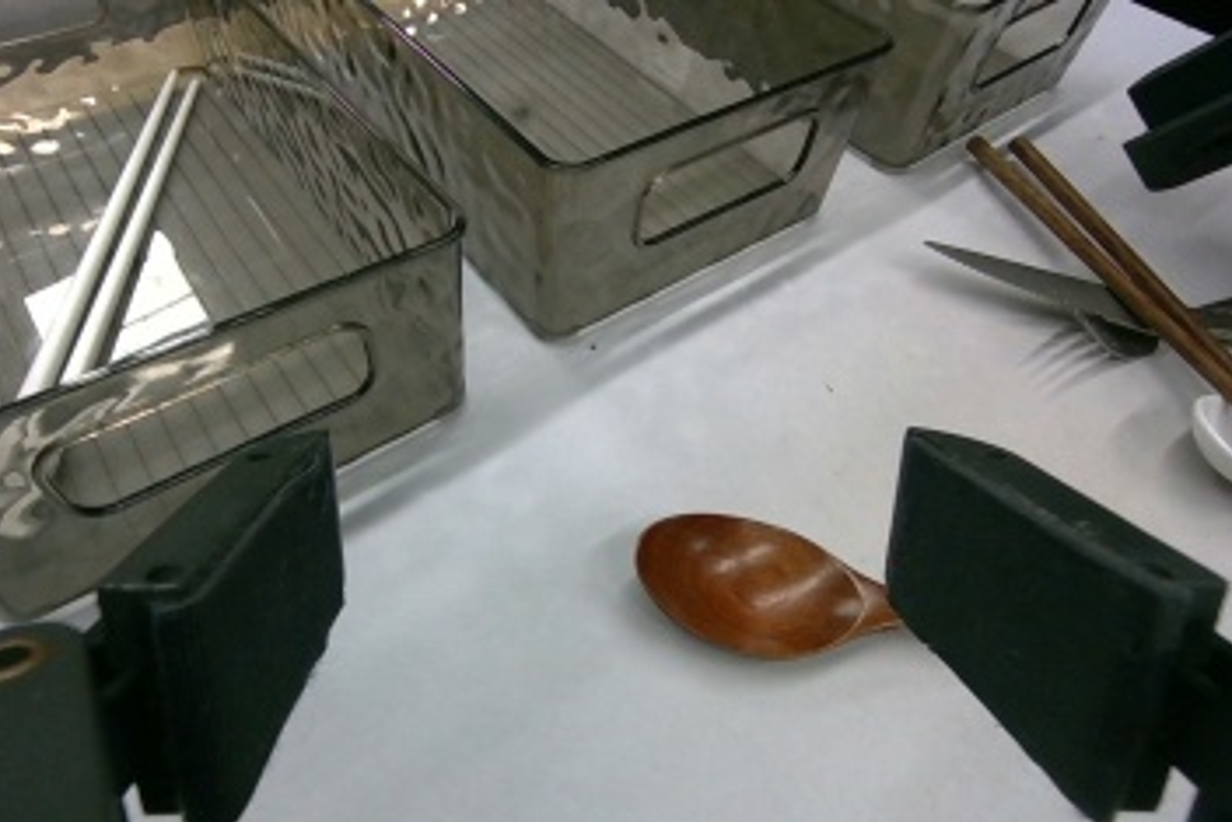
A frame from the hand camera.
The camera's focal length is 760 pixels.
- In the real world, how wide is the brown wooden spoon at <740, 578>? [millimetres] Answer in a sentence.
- From the image, the width of the brown wooden spoon at <740, 578> is estimated at 36 mm.
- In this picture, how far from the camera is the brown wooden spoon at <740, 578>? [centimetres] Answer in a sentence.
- From the lens, the brown wooden spoon at <740, 578> is about 20.8 cm away.
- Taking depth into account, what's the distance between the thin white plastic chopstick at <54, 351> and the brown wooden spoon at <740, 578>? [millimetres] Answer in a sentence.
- Between the thin white plastic chopstick at <54, 351> and the brown wooden spoon at <740, 578>, the distance is 234 mm.
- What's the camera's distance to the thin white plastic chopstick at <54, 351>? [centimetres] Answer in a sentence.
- The thin white plastic chopstick at <54, 351> sits 25.4 cm from the camera.
